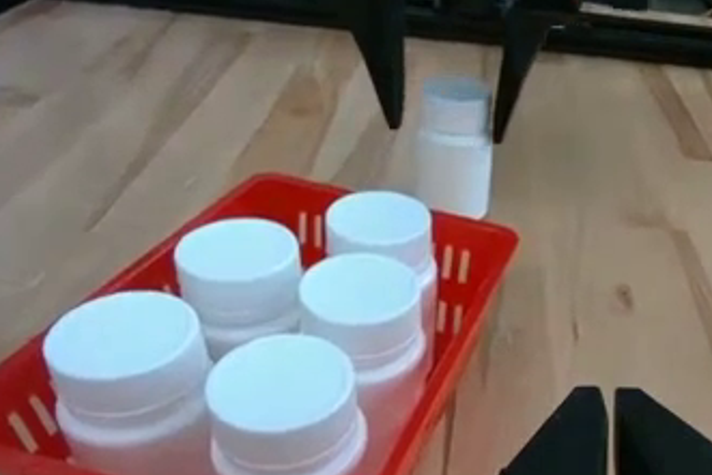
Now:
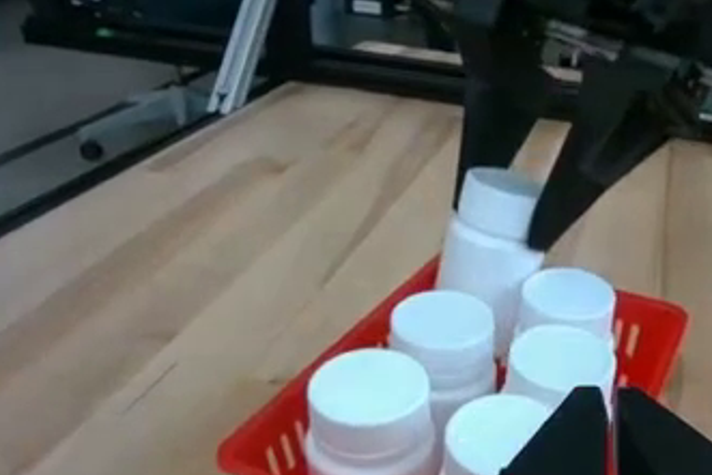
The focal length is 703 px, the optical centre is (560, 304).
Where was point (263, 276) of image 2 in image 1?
[14, 223]
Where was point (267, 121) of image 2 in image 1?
[7, 44]
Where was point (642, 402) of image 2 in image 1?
on the gripper
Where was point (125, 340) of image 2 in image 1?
out of view
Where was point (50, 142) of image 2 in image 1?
out of view
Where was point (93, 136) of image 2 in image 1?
out of view
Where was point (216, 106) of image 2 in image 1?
out of view
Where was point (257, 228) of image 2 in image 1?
[2, 170]
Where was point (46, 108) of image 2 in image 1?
out of view
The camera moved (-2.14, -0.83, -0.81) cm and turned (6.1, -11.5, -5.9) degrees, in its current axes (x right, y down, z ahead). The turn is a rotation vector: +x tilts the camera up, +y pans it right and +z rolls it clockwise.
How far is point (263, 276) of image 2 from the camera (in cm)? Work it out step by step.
Same point in image 1: (14, 223)
Lens distortion: too large to triangulate
Depth by eye ≈ 38.9 cm
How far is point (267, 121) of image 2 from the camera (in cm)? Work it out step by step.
Same point in image 1: (7, 44)
Lens distortion: too large to triangulate
Depth by eye ≈ 58.7 cm
